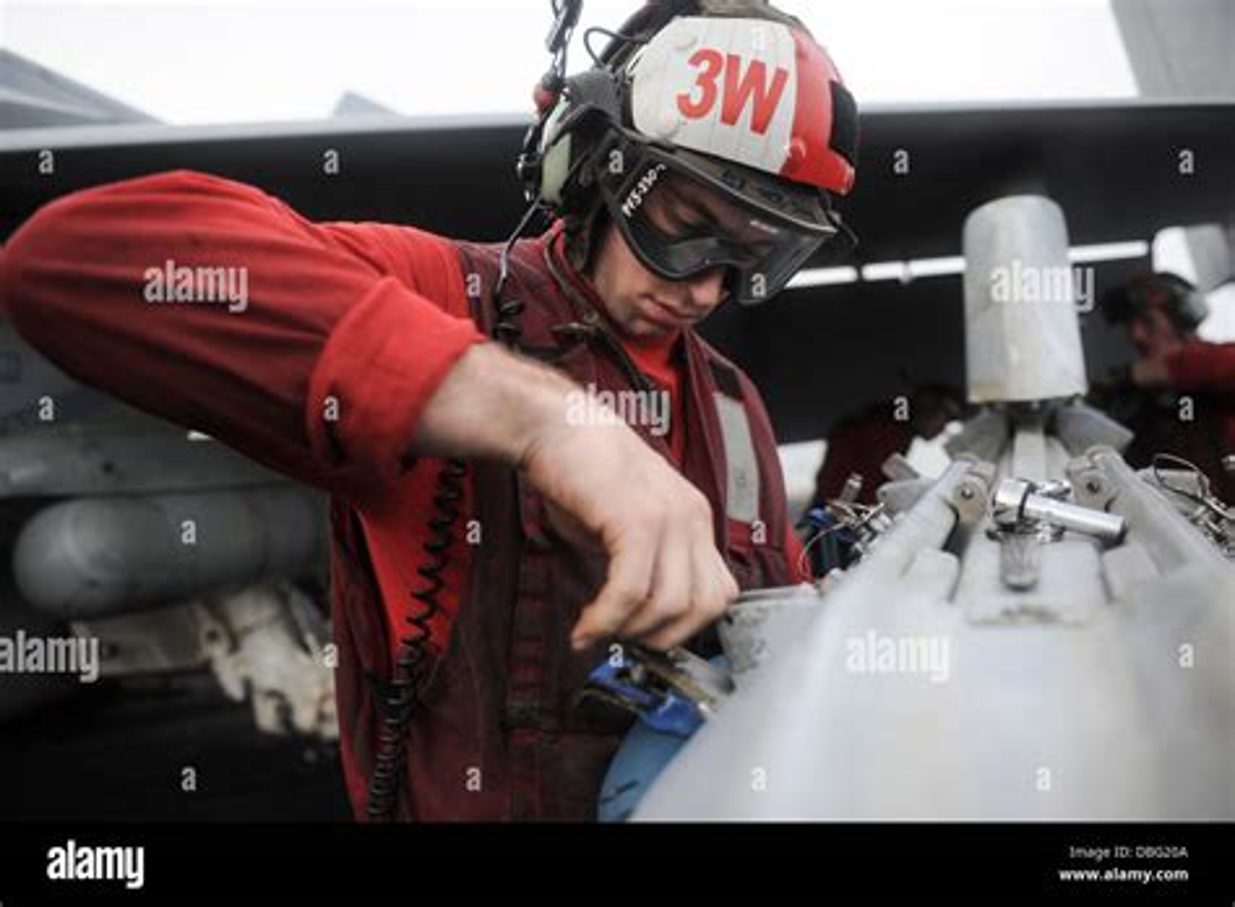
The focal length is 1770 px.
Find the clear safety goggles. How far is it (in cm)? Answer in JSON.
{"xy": [712, 217], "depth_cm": 137.4}
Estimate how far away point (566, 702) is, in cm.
124.3
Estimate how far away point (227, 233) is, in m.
1.05
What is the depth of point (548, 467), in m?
0.99
